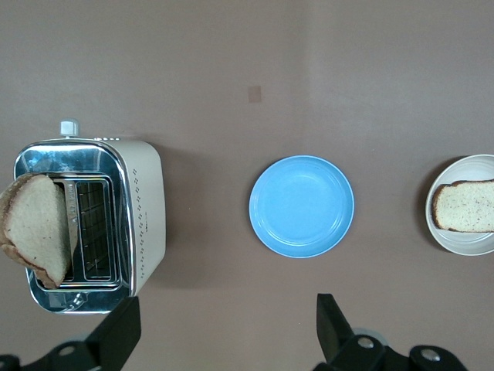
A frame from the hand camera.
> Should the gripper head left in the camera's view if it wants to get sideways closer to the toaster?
yes
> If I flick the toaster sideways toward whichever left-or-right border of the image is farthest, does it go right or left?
right
